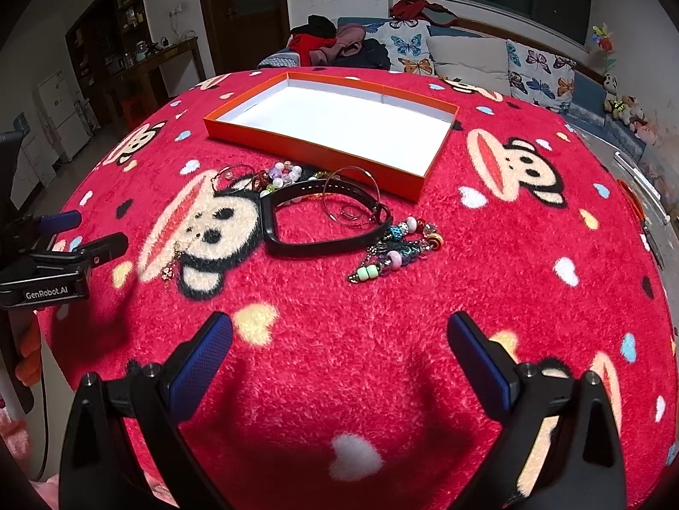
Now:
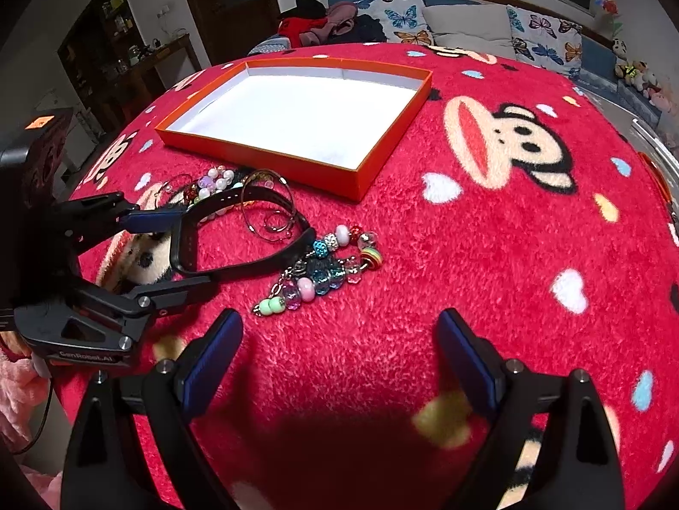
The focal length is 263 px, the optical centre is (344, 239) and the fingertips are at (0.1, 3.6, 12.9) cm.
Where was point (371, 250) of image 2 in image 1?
[436, 234]
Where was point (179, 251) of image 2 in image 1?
[274, 225]
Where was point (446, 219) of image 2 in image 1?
[479, 219]
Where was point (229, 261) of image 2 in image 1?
[315, 239]
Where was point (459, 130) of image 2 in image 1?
[480, 156]
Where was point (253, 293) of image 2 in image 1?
[345, 264]
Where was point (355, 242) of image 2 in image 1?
[420, 230]
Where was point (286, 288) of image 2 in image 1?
[378, 259]
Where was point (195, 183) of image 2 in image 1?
[264, 172]
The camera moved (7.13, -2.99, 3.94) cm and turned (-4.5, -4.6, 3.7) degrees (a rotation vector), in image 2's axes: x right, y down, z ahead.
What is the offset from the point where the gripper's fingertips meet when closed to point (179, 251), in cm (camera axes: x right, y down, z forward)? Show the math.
In image 1: (274, 225)
Lens distortion: too large to triangulate
Estimated depth ≈ 14.9 cm
Right of the camera ≈ -10.9 cm
Down from the camera ≈ 0.8 cm
Offset = (right, down, depth) - fingertips = (-10.9, 0.8, 14.9) - (0.1, 3.6, 12.9) = (-11.0, -2.8, 2.0) cm
Between the fingers? no
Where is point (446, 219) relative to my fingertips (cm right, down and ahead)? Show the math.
In image 1: (479, 219)
Lens distortion: too large to triangulate
Estimated depth ≈ 16.5 cm
Right of the camera ≈ 6.8 cm
Down from the camera ≈ -1.4 cm
Offset = (right, down, depth) - fingertips = (6.8, -1.4, 16.5) - (0.1, 3.6, 12.9) = (6.7, -5.0, 3.6) cm
Between the fingers? no
